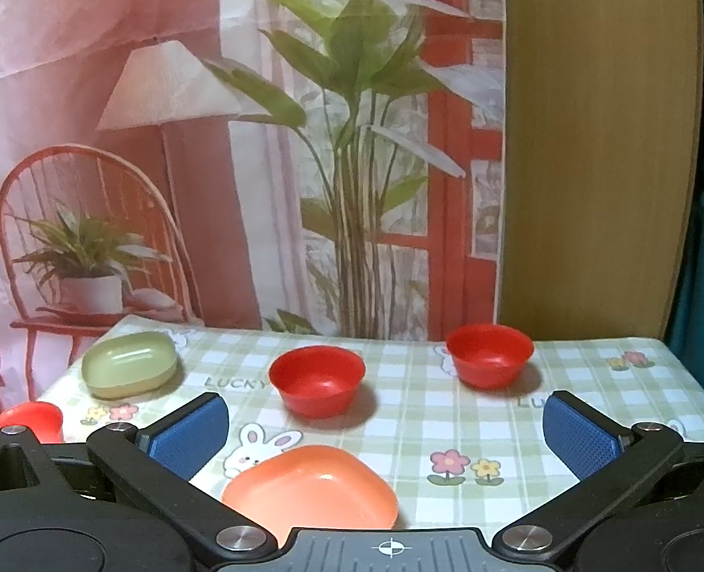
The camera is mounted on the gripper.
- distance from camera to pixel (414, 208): 708 mm
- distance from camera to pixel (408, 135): 658 mm
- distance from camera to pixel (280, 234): 758 mm
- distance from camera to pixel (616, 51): 559 mm
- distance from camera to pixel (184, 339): 779 mm
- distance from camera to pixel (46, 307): 863 mm
